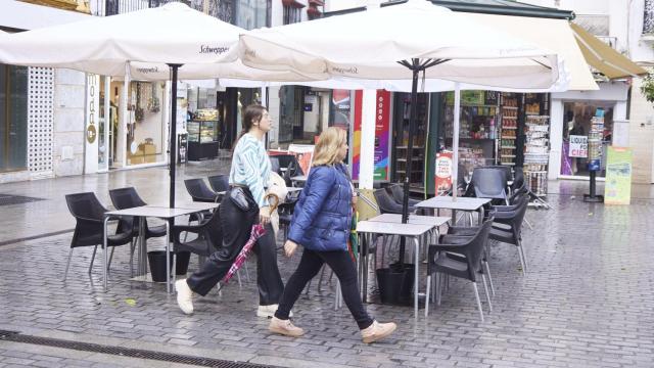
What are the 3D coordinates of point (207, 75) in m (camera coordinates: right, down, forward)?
(-1.49, -1.36, 11.27)

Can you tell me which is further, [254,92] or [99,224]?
[254,92]

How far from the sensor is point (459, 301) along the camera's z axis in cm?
859

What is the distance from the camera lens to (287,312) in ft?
23.0

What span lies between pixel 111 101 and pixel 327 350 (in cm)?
1773

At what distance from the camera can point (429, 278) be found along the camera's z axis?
7824mm

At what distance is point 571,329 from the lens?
7.55 metres

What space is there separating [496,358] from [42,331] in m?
3.47

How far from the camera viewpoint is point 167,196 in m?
17.1

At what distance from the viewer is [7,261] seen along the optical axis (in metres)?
9.89

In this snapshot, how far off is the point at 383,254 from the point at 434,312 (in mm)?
2942

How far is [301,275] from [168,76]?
5315mm

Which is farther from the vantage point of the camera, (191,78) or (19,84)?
(19,84)

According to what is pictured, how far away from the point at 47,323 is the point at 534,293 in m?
4.69

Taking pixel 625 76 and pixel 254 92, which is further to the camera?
pixel 254 92

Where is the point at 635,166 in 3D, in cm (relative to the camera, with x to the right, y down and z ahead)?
(840, -49, 2450)

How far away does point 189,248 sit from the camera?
8.62 meters

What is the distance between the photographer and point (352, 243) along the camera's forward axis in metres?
8.00

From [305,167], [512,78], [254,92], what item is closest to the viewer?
[512,78]

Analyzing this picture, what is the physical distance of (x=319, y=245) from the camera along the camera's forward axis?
6.75 metres

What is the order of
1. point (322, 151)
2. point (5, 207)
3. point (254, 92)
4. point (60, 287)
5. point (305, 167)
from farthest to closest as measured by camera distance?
1. point (254, 92)
2. point (305, 167)
3. point (5, 207)
4. point (60, 287)
5. point (322, 151)

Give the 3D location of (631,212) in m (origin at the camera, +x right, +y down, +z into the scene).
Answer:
(5.74, 0.53, 16.95)

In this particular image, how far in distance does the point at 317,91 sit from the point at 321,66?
30.0 metres
